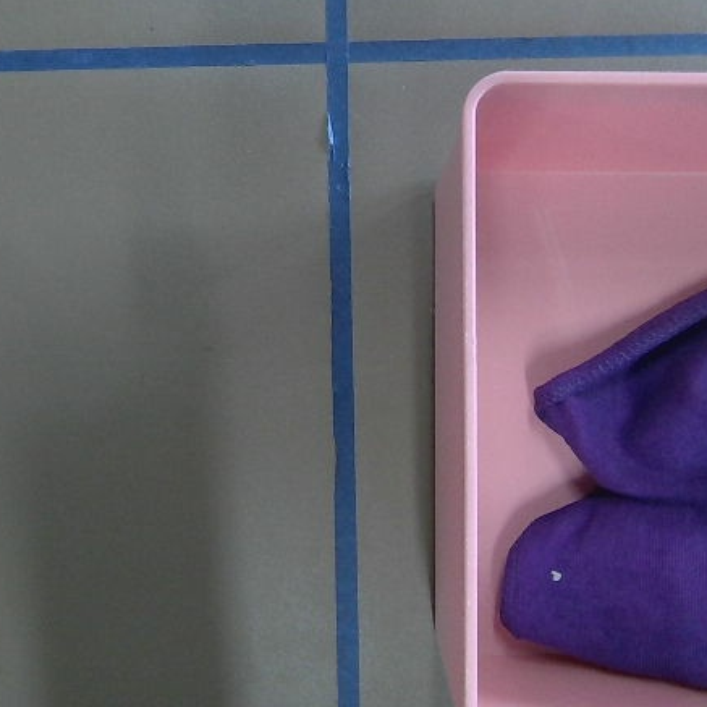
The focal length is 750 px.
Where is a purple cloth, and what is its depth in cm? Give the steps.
Position in the image: (665, 576)
Opposite edges: (652, 319), (652, 675)
Size in pixels = 675 - 319 = 356 px
True size: about 15.0 cm
Depth = focal length * true size / size in pixels = 750 * 15.0 / 356 = 31.6 cm
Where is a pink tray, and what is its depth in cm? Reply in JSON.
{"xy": [601, 196], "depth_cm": 34.6}
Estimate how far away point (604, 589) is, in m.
0.312
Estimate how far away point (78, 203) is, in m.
0.352
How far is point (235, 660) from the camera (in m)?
0.344
